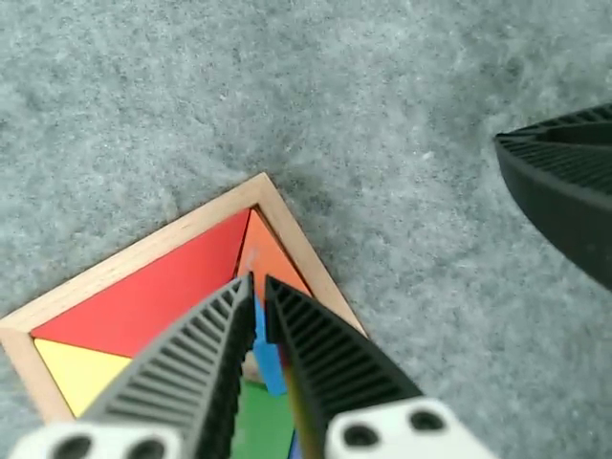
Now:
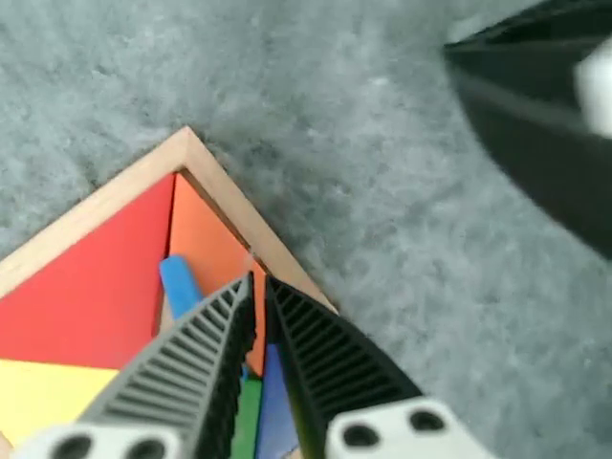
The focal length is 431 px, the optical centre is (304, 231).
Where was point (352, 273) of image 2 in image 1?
[384, 311]
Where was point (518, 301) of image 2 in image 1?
[521, 352]
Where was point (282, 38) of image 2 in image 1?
[345, 112]
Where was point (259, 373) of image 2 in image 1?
hidden
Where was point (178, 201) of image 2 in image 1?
[250, 232]
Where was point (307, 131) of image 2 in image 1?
[358, 187]
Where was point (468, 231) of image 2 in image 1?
[483, 287]
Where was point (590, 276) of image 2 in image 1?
[582, 338]
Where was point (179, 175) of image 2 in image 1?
[253, 211]
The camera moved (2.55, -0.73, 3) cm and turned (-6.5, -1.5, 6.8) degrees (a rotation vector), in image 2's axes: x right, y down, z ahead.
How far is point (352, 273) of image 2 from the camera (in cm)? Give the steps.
Match in image 1: (384, 311)
Lens distortion: small
With the camera's turn undone = (384, 311) rotated by (6.5, 1.5, -6.8) degrees = (401, 251)
Disparity in x = 401 − 352 = 49 px
Pixels from centre = 401 − 304 = 97 px
Depth = (focal length × move right − pixels from centre × move ahead) ÷ disparity = (431 × 2.55 − 97 × 3) ÷ 49 = (1099.05 − 291) ÷ 49 = 808.05 ÷ 49 = 16.5 cm
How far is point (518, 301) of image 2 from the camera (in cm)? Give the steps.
Match in image 1: (521, 352)
Lens distortion: small
With the camera's turn undone = (521, 352) rotated by (6.5, 1.5, -6.8) degrees = (540, 275)
Disparity in y = 275 − 301 = -26 px
Pixels from centre = 275 − 231 = 44 px
Depth = (focal length × move down − pixels from centre × move ahead) ÷ disparity = (431 × (-0.73) − 44 × 3) ÷ (-26) = (-314.63 − 132) ÷ (-26) = -446.63 ÷ (-26) = 17.2 cm
